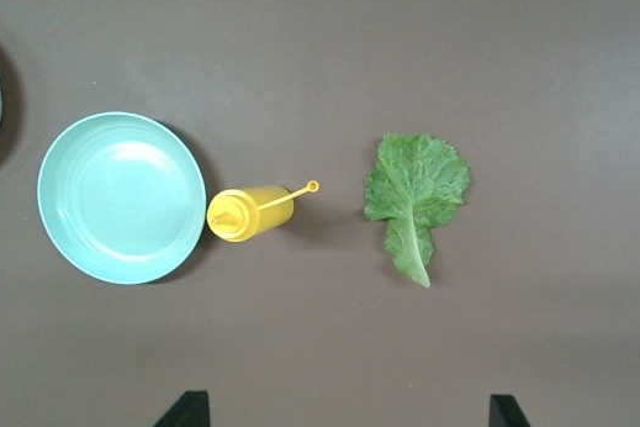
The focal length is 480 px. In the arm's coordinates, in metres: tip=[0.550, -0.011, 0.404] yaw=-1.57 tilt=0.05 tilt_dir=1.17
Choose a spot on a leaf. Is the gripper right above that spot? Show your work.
Leaf: pixel (419, 179)
Where the gripper would land: (387, 251)
Gap right in the picture: about 0.037 m
Gap up in the picture: about 0.081 m
Picture right, in the arm's axes = (cos(yaw), sin(yaw)) = (cos(-1.57), sin(-1.57)) = (0.001, -1.000)
Picture up, in the arm's axes = (-sin(yaw), cos(yaw)) = (1.000, 0.001)
Move = gap right * picture right + gap up * picture up = 0.037 * (0.001, -1.000) + 0.081 * (1.000, 0.001) = (0.081, -0.037) m
Target = tip + move = (0.550, -0.011) + (0.081, -0.037) = (0.631, -0.048) m
Length of the move = sqrt(0.081^2 + (-0.037)^2) = 0.089 m
Lined up (within 0.02 m)? 0.089 >= 0.02, so no
